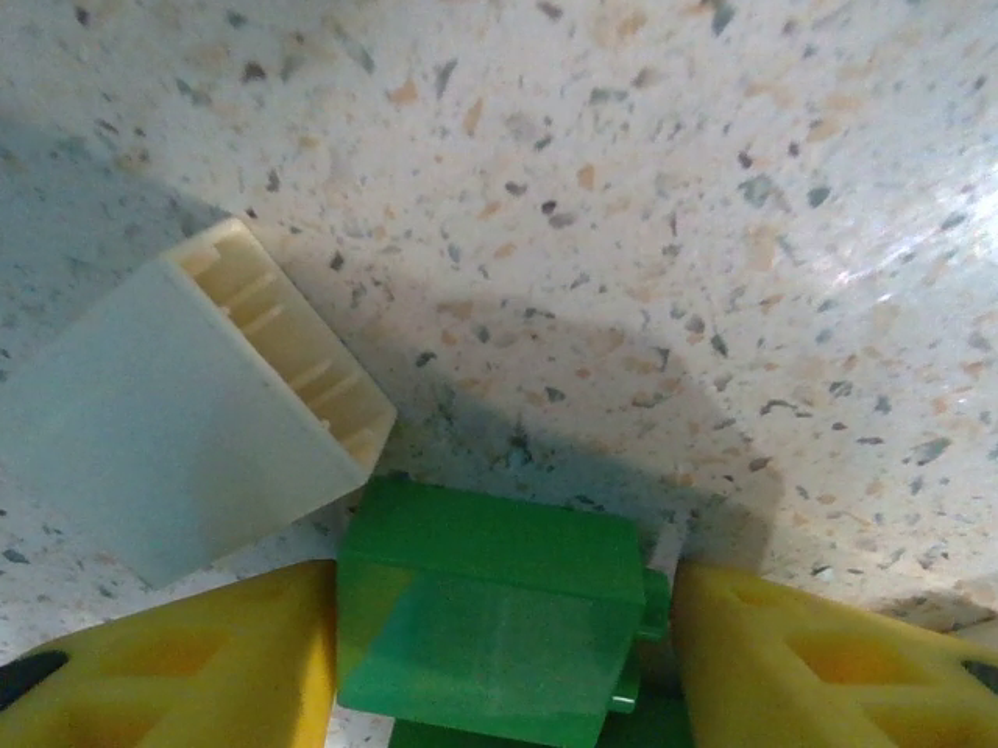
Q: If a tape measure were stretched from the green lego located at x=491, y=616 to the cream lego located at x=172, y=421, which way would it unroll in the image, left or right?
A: Left.
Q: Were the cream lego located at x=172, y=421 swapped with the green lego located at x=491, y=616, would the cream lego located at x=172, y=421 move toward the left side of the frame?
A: No.
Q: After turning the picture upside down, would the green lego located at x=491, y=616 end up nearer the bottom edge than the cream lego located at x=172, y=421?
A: No.
